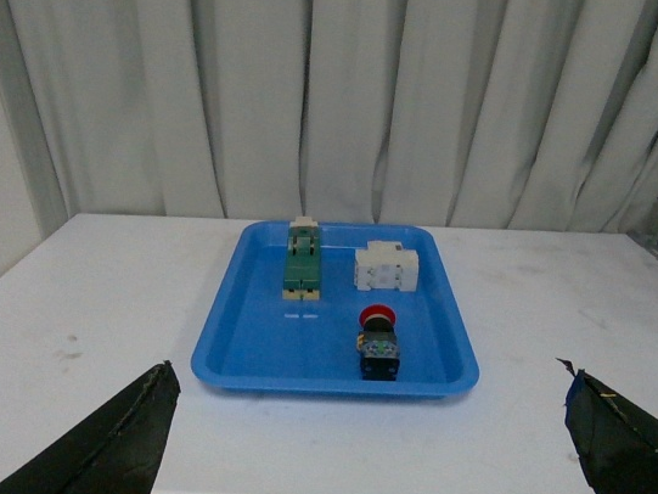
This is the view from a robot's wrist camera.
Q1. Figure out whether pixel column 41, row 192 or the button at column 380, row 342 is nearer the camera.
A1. button at column 380, row 342

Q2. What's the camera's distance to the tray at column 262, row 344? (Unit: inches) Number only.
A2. 19.9

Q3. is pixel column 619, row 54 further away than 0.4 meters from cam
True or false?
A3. True.

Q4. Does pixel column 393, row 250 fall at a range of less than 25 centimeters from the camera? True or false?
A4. False.

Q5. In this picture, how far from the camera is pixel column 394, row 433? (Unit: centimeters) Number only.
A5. 40.8

